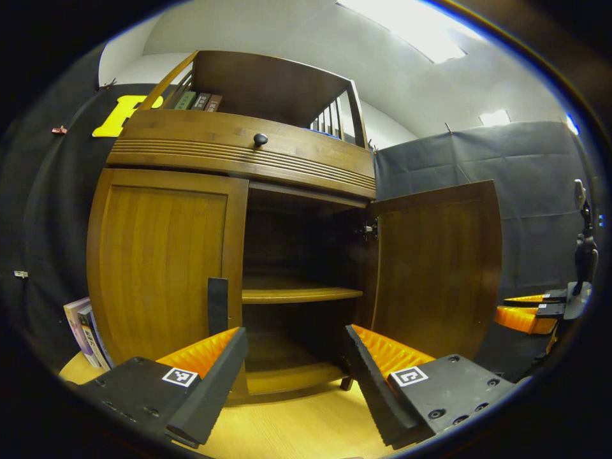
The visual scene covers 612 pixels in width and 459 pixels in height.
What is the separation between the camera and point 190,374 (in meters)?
0.060

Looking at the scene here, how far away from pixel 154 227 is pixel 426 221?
44.9 centimetres

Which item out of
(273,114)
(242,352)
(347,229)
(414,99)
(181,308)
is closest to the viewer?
(242,352)

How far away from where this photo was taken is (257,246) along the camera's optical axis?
698mm

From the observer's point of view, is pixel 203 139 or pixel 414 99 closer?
pixel 203 139

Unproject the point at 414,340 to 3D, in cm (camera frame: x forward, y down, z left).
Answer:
(28.0, 22.6, -19.9)

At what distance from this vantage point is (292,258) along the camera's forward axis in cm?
74.4

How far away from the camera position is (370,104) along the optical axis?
177.2cm

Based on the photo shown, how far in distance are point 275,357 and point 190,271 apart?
462mm

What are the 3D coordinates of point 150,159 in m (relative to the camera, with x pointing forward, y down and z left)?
(0.250, -0.137, 0.258)

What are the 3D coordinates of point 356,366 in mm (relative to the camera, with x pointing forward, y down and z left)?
(95, 94, -32)

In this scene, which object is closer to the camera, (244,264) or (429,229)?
(429,229)

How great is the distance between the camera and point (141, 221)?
243 mm

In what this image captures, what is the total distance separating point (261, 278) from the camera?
21.84 inches

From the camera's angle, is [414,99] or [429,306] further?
[414,99]

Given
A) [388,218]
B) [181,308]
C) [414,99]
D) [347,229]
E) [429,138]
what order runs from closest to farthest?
[181,308] < [388,218] < [347,229] < [429,138] < [414,99]

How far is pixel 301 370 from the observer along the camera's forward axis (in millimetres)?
445

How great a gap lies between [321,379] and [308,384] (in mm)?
40

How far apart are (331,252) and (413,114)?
7.834ft

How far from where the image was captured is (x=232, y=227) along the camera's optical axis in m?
0.313

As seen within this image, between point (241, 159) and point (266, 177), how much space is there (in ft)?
0.191

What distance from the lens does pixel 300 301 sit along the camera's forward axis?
361mm

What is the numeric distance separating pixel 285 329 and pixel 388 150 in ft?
4.691
